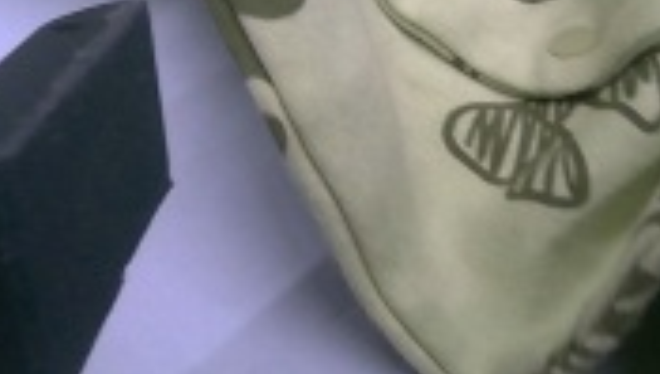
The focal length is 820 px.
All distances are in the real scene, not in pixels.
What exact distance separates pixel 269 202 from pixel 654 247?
6.0 cm

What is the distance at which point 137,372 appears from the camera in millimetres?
120

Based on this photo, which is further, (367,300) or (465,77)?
(465,77)

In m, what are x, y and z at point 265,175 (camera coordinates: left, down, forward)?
(0.010, -0.002, 0.137)

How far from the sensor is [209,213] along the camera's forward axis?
0.436 feet

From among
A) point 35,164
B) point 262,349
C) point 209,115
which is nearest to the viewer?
point 35,164

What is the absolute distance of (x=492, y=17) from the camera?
155 mm

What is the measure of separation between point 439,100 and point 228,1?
43 millimetres

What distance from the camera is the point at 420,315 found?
125 mm

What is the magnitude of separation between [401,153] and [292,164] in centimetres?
2.1

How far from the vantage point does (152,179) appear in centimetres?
10.4

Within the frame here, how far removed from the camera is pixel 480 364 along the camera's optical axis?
0.122m

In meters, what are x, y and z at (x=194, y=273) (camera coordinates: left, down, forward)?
(0.020, 0.013, 0.128)

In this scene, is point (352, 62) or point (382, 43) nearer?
point (352, 62)

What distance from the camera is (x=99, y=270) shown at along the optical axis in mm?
91

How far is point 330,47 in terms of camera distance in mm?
125

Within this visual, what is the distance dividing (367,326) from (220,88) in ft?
0.164

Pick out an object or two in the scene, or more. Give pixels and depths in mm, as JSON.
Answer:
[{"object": "onesie", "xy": [499, 122], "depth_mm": 143}]
